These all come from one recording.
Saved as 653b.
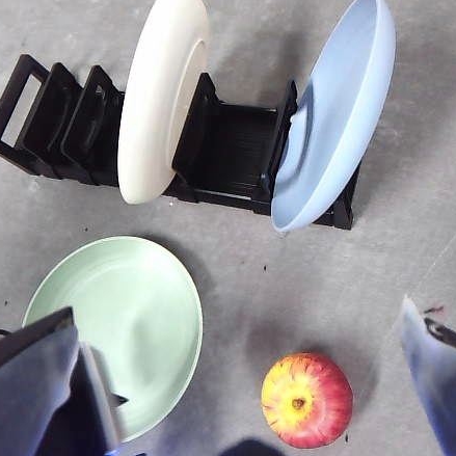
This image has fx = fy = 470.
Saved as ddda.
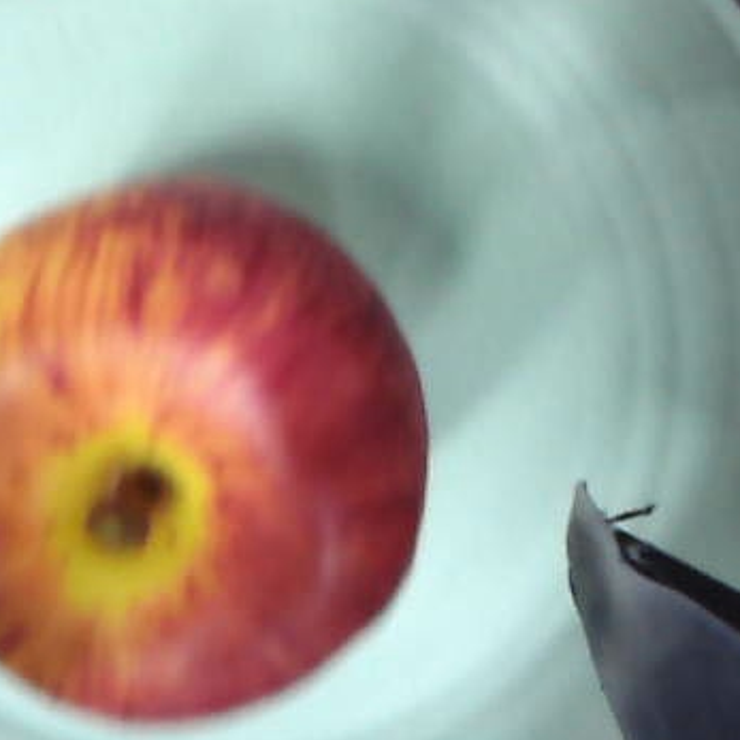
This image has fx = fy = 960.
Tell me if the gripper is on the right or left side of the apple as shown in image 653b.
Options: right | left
left
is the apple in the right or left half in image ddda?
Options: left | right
left
